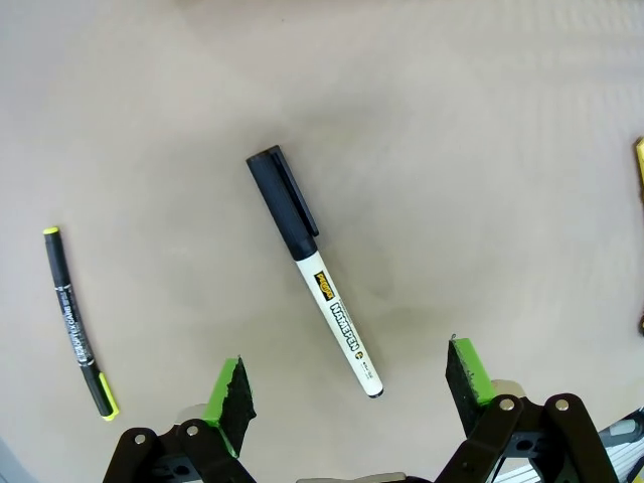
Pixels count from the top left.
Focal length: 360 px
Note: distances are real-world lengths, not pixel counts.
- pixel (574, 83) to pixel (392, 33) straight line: 4.0 in
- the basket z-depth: no basket in this image
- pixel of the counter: (483, 151)
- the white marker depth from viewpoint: 6.7 in
